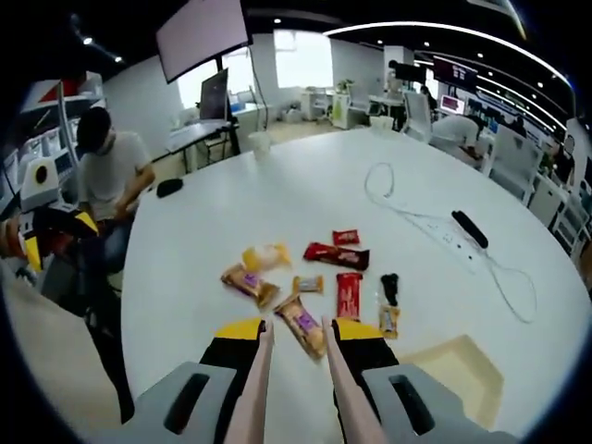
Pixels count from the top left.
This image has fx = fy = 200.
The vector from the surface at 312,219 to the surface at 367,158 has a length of 350 mm.
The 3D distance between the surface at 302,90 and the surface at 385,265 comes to 5271 mm.
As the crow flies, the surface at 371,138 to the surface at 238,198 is 637 mm.
